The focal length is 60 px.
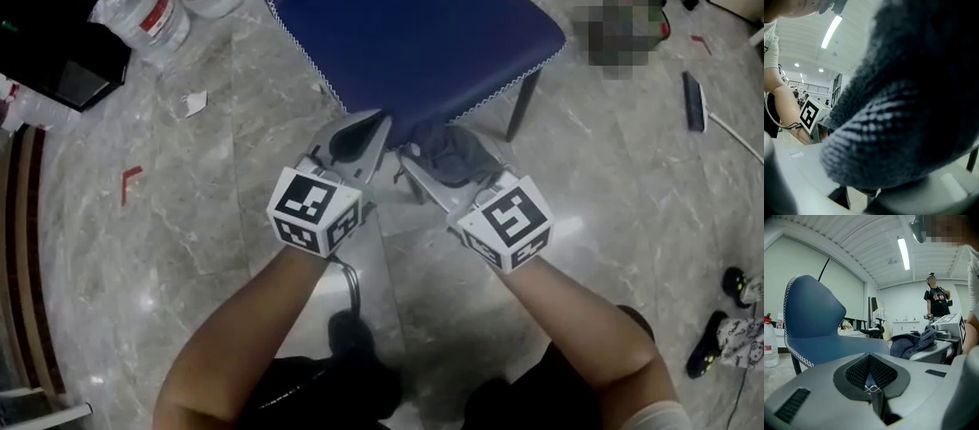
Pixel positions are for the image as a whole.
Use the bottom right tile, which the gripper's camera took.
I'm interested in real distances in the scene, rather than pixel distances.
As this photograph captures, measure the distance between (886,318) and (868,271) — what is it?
226.0cm

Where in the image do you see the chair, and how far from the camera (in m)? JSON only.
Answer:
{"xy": [814, 324], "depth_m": 0.305}

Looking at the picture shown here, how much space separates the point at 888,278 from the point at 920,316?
2342mm

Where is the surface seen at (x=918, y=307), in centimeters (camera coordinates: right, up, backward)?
(211.3, 66.3, -244.8)

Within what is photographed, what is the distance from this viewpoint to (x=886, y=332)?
8.451 ft

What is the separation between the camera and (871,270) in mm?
2315

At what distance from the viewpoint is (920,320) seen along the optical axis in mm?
2381

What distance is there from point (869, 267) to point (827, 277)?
175.3 cm

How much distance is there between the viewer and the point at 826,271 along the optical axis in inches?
49.22

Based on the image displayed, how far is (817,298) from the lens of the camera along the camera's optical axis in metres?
0.315

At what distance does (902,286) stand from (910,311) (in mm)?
1389

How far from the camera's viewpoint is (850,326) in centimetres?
194.0

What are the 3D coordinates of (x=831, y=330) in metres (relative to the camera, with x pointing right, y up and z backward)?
(-0.317, -0.065, -0.441)

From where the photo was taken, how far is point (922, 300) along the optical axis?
236.5 cm

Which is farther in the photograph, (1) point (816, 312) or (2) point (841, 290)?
(2) point (841, 290)

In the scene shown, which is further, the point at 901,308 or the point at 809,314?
the point at 901,308

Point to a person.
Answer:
(936, 296)

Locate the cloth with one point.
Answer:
(914,343)

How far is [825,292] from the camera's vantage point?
395mm

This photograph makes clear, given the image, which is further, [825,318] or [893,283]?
[893,283]
